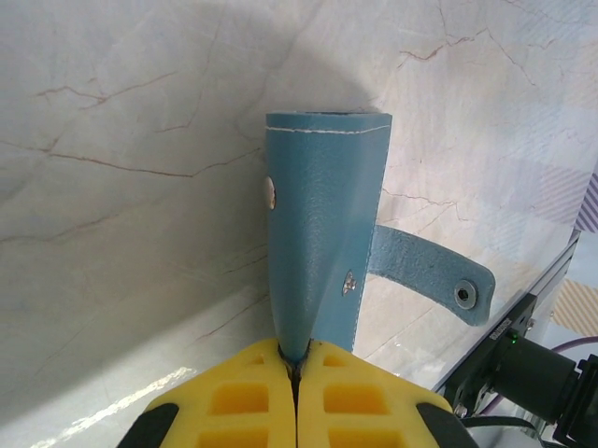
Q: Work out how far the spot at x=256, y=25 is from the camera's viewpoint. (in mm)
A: The depth is 89 mm.
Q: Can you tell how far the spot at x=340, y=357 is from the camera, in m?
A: Approximately 0.079 m.
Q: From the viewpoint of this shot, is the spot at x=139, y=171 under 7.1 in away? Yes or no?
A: Yes
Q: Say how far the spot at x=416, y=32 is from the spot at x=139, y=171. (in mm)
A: ~111 mm
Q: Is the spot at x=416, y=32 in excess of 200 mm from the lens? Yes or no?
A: No
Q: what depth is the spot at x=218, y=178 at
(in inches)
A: Estimated at 3.8 in.
